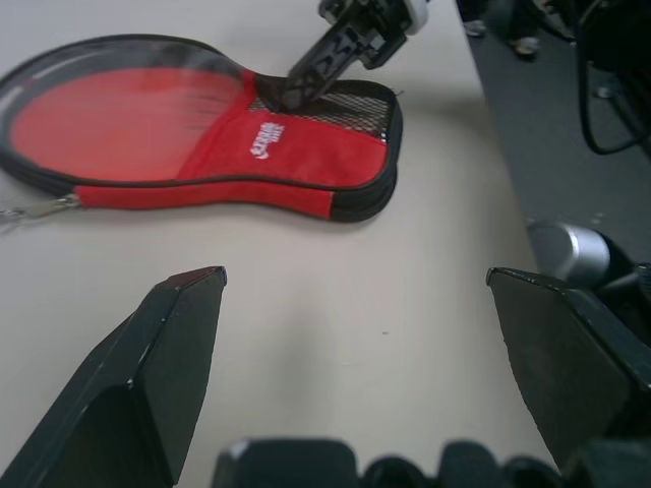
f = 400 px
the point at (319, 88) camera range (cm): 24.8
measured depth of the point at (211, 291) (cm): 9.2
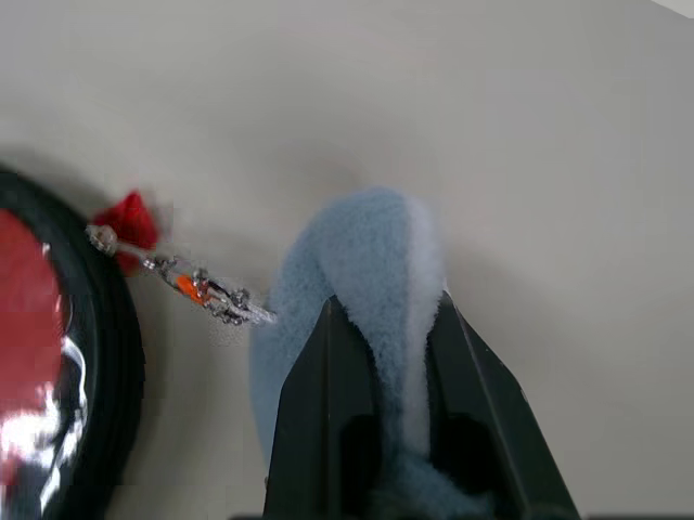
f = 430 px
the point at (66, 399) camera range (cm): 14.2
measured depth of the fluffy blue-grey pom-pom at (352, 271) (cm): 7.7
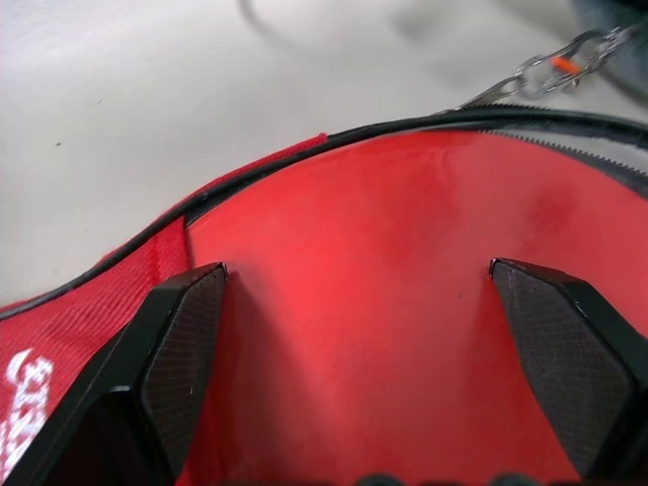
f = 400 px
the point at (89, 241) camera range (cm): 13.5
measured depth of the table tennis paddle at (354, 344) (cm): 9.6
